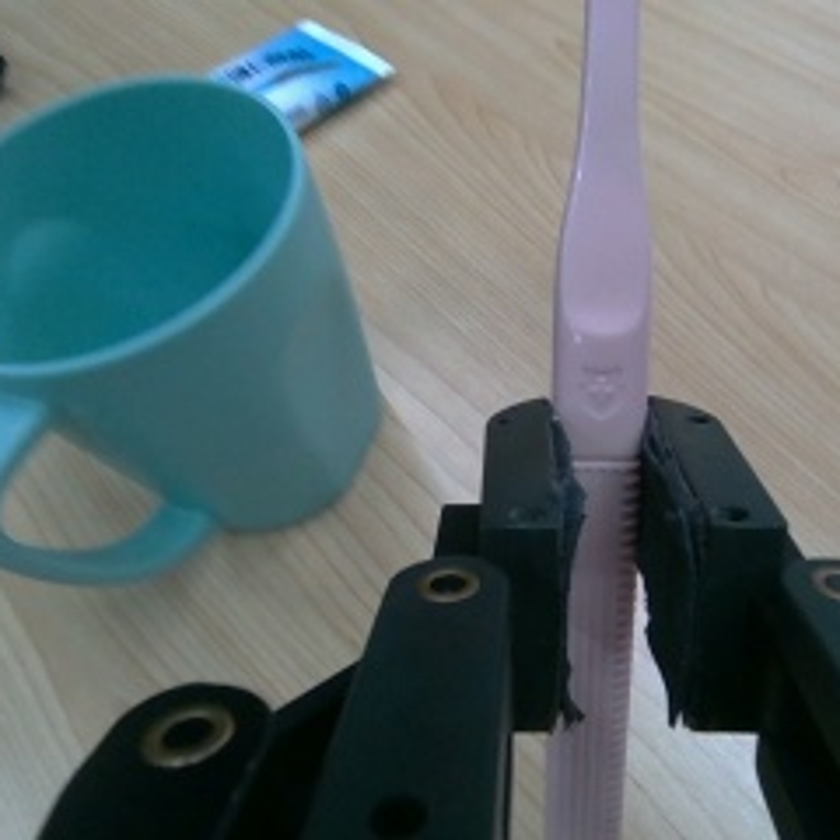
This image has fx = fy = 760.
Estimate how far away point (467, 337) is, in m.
0.26
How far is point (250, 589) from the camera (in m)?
0.22
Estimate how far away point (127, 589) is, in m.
0.23
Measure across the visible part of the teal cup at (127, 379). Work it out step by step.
True size ≈ 11.8 cm
Opposite edges: (56, 106), (175, 560)
Apparent size = √((175 − 56)² + (560 − 106)²) = 469 px
